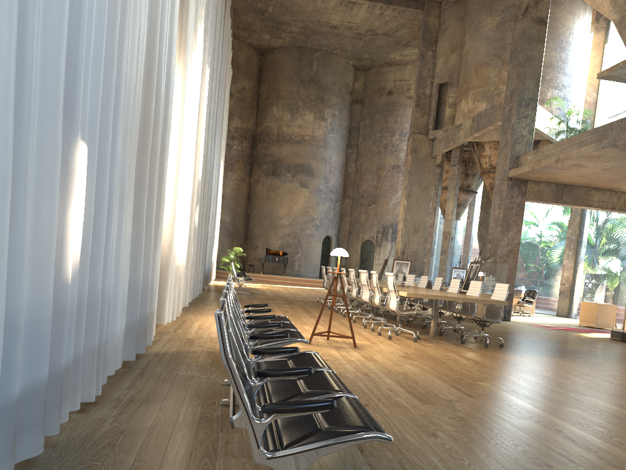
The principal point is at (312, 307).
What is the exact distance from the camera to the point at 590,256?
34.7 m

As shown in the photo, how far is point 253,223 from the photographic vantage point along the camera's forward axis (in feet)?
91.6

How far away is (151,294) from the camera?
17.4 ft

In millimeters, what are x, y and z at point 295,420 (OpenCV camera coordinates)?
(-75, 489, 2325)

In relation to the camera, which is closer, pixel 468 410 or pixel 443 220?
pixel 468 410

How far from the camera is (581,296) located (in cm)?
3525

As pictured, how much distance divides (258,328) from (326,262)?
959 inches

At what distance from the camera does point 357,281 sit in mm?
12015

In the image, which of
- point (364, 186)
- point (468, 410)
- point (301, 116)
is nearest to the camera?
point (468, 410)

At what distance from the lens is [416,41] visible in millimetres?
24514

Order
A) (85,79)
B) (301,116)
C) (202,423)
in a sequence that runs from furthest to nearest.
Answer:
(301,116), (202,423), (85,79)

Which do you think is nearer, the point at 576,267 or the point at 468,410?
the point at 468,410

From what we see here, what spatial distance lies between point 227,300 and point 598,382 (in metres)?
5.14

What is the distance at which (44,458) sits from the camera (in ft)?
8.37

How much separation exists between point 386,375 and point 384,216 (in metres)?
23.4

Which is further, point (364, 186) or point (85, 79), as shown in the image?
point (364, 186)

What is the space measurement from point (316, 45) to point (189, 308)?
20.5 metres

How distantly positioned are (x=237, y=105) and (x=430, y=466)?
86.6 feet

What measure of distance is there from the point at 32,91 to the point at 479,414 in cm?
359

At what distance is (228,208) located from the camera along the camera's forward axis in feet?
88.6

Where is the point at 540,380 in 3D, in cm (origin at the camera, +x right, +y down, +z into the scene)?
(251, 81, 592)

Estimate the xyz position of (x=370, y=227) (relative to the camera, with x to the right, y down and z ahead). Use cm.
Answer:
(304, -419, 2825)

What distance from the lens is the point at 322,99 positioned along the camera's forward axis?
26762mm
